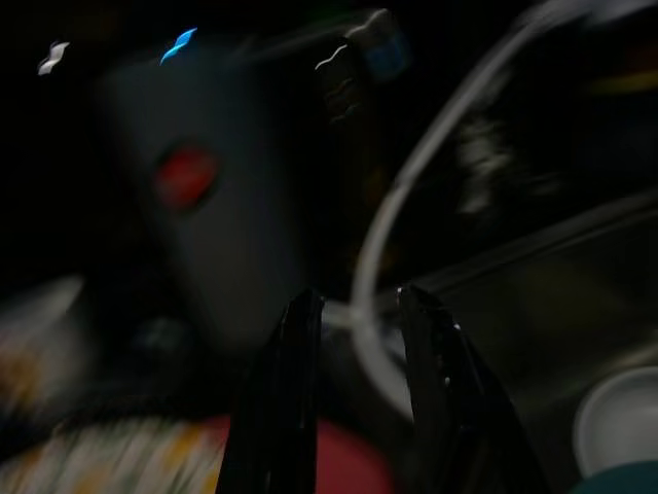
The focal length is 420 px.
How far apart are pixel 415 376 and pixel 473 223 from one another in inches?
16.55

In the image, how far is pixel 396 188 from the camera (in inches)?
14.71

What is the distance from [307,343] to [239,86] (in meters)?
0.24

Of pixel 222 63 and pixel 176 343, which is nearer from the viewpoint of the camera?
pixel 222 63

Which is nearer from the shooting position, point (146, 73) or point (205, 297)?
point (146, 73)

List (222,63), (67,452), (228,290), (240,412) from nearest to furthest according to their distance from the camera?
(240,412), (67,452), (222,63), (228,290)

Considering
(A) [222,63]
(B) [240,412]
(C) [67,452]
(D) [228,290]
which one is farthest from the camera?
(D) [228,290]

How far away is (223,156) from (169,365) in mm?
179

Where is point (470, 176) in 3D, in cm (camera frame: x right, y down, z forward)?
(16.3, -8.1, 48.8)

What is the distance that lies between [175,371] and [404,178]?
253 millimetres

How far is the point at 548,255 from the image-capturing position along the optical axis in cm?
45.9

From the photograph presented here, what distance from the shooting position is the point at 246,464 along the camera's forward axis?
6.5 cm

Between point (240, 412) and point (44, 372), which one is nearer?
point (240, 412)

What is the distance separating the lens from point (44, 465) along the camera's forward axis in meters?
0.23

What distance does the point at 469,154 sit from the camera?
19.02 inches

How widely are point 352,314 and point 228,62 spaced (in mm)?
222

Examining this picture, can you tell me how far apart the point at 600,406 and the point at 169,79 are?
48.4cm

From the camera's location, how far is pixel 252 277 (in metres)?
0.34

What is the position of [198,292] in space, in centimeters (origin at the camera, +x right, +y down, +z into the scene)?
(-11.5, 4.1, 36.6)

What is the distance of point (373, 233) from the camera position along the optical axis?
37.1 cm

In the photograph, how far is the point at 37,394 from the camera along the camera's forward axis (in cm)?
32.0

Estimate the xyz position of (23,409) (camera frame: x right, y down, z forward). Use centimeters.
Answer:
(-23.4, 12.4, 31.7)

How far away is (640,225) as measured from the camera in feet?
1.56
